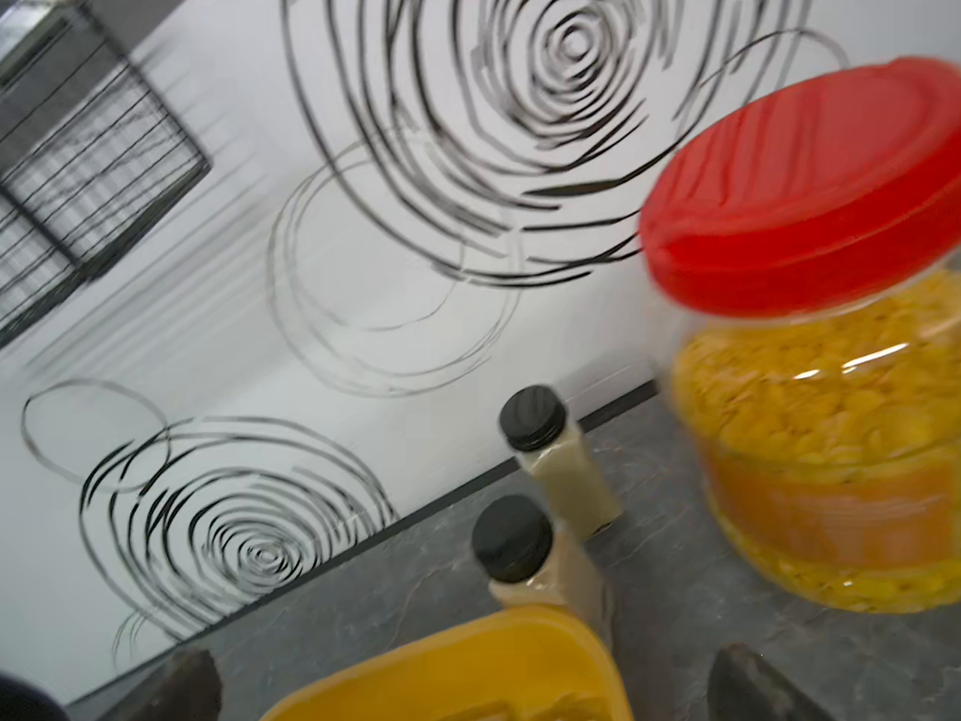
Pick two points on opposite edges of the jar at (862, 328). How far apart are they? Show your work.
Actual span ≈ 21.6 cm
Opposite edges: (813, 79), (919, 610)
Span in the image = √((919 - 813)² + (610 - 79)²) = 541 px
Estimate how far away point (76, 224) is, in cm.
31.9
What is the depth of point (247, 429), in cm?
45.4
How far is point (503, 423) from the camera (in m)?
0.321
